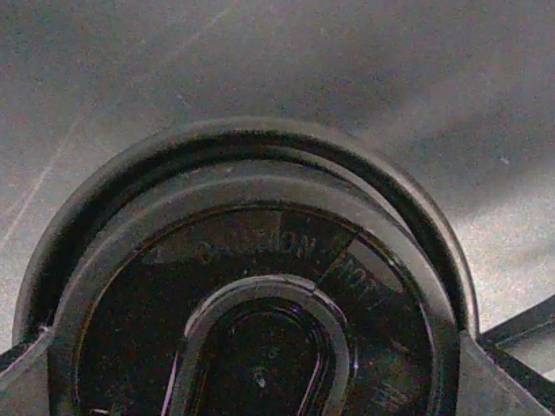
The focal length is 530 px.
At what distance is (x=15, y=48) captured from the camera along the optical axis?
0.614ft

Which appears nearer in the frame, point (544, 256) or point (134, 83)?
point (134, 83)

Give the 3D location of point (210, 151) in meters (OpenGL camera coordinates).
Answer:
(-0.012, 0.010, -0.096)

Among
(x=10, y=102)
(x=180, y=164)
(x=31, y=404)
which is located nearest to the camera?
(x=31, y=404)

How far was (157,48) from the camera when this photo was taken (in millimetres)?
194

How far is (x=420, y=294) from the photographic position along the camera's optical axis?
9.1cm

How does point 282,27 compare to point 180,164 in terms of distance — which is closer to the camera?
point 180,164

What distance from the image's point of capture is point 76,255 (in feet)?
0.318

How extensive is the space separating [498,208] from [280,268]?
16.5 centimetres

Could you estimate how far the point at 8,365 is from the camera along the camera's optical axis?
7.4 cm

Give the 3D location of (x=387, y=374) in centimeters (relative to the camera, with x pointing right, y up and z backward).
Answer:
(1.9, -2.8, -9.3)

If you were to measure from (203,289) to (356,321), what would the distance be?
0.026 metres

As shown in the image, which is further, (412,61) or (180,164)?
(412,61)

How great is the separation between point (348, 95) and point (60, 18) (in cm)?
11.2

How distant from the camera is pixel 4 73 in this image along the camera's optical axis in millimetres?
188

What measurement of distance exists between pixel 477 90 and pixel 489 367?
6.31 inches

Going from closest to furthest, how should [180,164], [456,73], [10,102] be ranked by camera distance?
1. [180,164]
2. [10,102]
3. [456,73]

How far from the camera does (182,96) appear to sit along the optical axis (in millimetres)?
199

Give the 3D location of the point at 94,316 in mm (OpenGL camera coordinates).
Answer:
(-30, -18, -86)

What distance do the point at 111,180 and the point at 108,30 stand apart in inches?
4.67

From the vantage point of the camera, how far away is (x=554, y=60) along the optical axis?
0.218 meters

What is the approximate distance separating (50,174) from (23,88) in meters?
0.033

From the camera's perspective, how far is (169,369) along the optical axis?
0.294 feet
